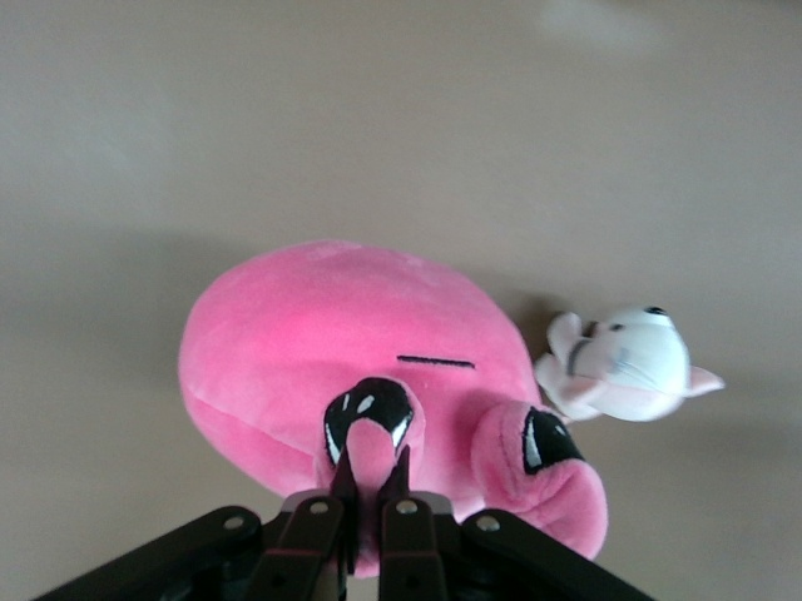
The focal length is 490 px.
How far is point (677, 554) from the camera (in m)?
0.695
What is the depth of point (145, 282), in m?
0.492
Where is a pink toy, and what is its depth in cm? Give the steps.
Position in the image: (323, 347)
Edge pixels: (182, 343), (557, 418)
Span in the image = √((557 - 182)² + (418 - 343)²) = 382 px
Physical span ≈ 15.6 cm
Depth = focal length · physical span / span in the image = 490 · 15.6 / 382 = 20.0 cm
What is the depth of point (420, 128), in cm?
51.2
